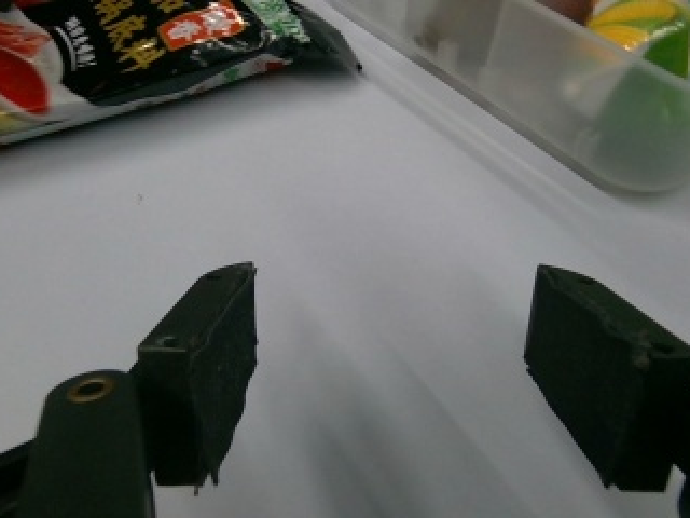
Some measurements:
(1) Looking at this photo, what's the depth of the spot at pixel (322, 59)?
Solution: About 23.2 cm from the camera.
(2) How far away does the tub at (578, 106) sit from the point where this was shot?
Solution: Looks like 16.6 cm.
(3) What is the range offset of the spot at pixel (335, 290) behind the spot at pixel (255, 454)?
Solution: Around 3.0 cm deeper.
(4) Is the spot at pixel (242, 363) farther from the camera than the spot at pixel (684, 147), or is it the other way around?
Solution: The spot at pixel (684, 147), I'd say.
(5) Estimate the real-world distance between the tub at (578, 106) and the spot at pixel (255, 454).
Solution: approx 15.6 cm
(6) Need the farther of the spot at pixel (561, 473) and the spot at pixel (503, 178) from the camera.
Solution: The spot at pixel (503, 178) is more distant.
(7) Kindly provide the distance between the spot at pixel (242, 363) and the spot at pixel (684, 147).
Solution: It comes to 15.5 cm.
(8) What's the straight distance from the spot at pixel (322, 59) over to the spot at pixel (561, 473)?
Solution: roughly 20.3 cm
